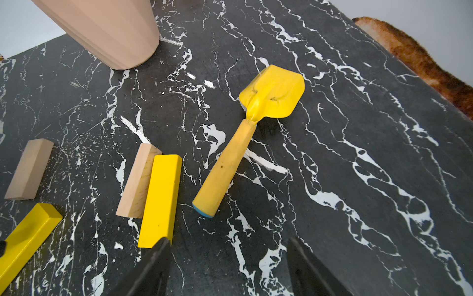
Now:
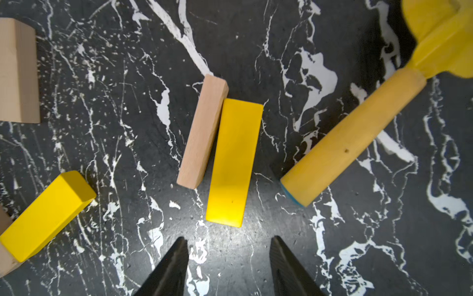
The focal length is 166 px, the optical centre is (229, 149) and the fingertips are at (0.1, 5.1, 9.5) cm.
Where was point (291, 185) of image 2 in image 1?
[196, 199]
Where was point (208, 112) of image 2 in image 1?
[140, 163]
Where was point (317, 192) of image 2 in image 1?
[212, 200]
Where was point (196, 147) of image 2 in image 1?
[131, 186]
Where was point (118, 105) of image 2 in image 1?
[91, 176]
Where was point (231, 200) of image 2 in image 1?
[157, 224]
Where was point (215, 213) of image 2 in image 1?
[144, 238]
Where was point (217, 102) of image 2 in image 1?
[146, 156]
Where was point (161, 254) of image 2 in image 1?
out of view
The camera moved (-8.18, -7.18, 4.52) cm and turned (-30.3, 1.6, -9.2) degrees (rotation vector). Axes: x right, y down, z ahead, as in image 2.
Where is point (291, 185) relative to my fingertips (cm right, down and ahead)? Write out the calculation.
Match in image 1: (196, 199)
Lens distortion: small
Corrected for the turn = (196, 199) rotated by (30.3, -1.6, 9.2) degrees = (191, 103)
Parallax in x = 191 - 291 = -100 px
Pixels from centre = 191 - 229 = -38 px
Depth = (focal length × move right - pixels from centre × move ahead) / parallax = (166 × (-8.18) - (-38) × 4.52) / (-100) = (-1357.88 - (-171.76)) / (-100) = -1186.12 / (-100) = 11.9 cm
Right of the camera ≈ 4.5 cm
Down from the camera ≈ 2.4 cm
From the fingertips = (right, down, depth) - fingertips = (4.5, 2.4, 11.9) - (0.1, 5.1, 9.5) = (4.4, -2.7, 2.4) cm
Between the fingers? no
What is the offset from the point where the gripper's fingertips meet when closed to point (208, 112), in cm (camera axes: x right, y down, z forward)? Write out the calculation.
Match in image 1: (140, 163)
Lens distortion: small
Corrected for the turn = (140, 163) rotated by (30.3, -1.6, 9.2) degrees = (128, 51)
Parallax in x = 128 - 208 = -80 px
Pixels from centre = 128 - 229 = -101 px
Depth = (focal length × move right - pixels from centre × move ahead) / parallax = (166 × (-8.18) - (-101) × 4.52) / (-80) = (-1357.88 - (-456.52)) / (-80) = -901.36 / (-80) = 11.3 cm
Right of the camera = (x - centre x) × depth / focal length = (208 - 229) × 11.3 / 166 = -1.4 cm
Down from the camera = (y - centre y) × depth / focal length = (112 - 149) × 11.3 / 166 = -2.5 cm
From the fingertips = (right, down, depth) - fingertips = (-1.4, -2.5, 11.3) - (0.1, 5.1, 9.5) = (-1.5, -7.6, 1.8) cm
Between the fingers? no
